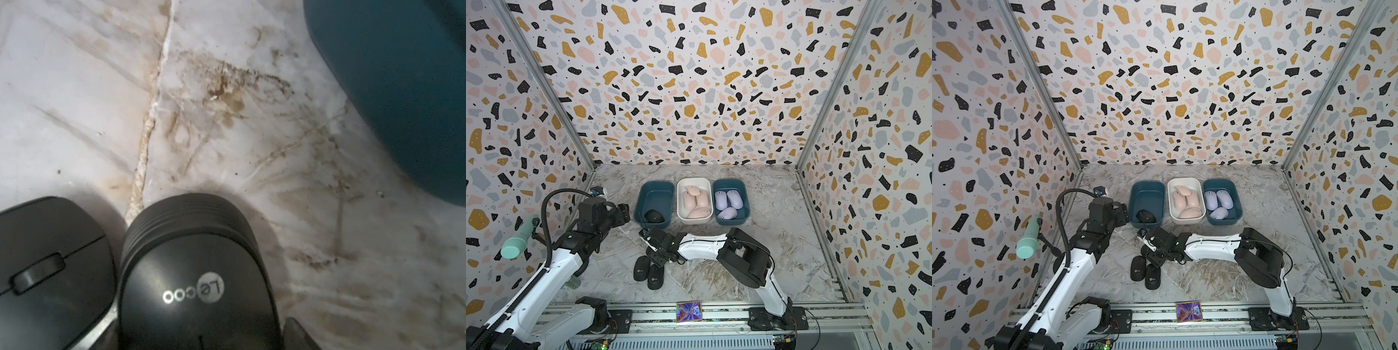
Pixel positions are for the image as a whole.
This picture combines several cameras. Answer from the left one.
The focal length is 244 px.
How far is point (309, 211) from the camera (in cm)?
11.6
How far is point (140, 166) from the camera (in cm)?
11.7
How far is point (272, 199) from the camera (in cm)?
11.6
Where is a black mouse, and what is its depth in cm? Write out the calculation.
Position in the image: (192, 264)
Edges: (118, 304), (274, 302)
Apparent size = √((274 − 118)² + (304 − 302)²) = 156 px
Real size ≈ 5.5 cm
Depth = focal length × real size / apparent size = 244 × 5.5 / 156 = 8.6 cm
